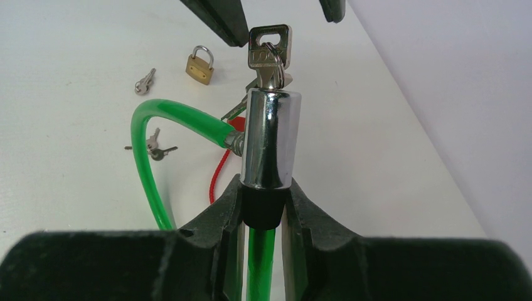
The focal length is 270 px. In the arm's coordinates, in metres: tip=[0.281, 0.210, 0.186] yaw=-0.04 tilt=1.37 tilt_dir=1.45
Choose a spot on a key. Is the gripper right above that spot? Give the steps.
Key: pixel (143, 84)
Where the gripper would land: (265, 181)
Gap right in the image ≈ -0.100 m
Gap up in the image ≈ 0.180 m
Image right, in the arm's axes = (cos(yaw), sin(yaw)) = (cos(-0.04), sin(-0.04)) = (0.999, -0.040)
Image up, in the arm's axes = (-sin(yaw), cos(yaw)) = (0.040, 0.999)
Move = gap right × image right + gap up × image up = -0.100 × (0.999, -0.040) + 0.180 × (0.040, 0.999) = (-0.093, 0.184) m
New position = tip + move = (0.281, 0.210) + (-0.093, 0.184) = (0.188, 0.394) m
Distance to move = √((-0.093)² + 0.184²) = 0.206 m
Lined up (within 0.02 m)? 0.206 ≥ 0.02, so no
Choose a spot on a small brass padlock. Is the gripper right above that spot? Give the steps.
Small brass padlock: pixel (200, 69)
Where the gripper would land: (265, 181)
Gap right in the image ≈ -0.034 m
Gap up in the image ≈ 0.215 m
Image right, in the arm's axes = (cos(yaw), sin(yaw)) = (cos(-0.04), sin(-0.04)) = (0.999, -0.040)
Image up, in the arm's axes = (-sin(yaw), cos(yaw)) = (0.040, 0.999)
Move = gap right × image right + gap up × image up = -0.034 × (0.999, -0.040) + 0.215 × (0.040, 0.999) = (-0.025, 0.216) m
New position = tip + move = (0.281, 0.210) + (-0.025, 0.216) = (0.256, 0.426) m
Distance to move = √((-0.025)² + 0.216²) = 0.217 m
Lined up (within 0.02 m)? 0.217 ≥ 0.02, so no
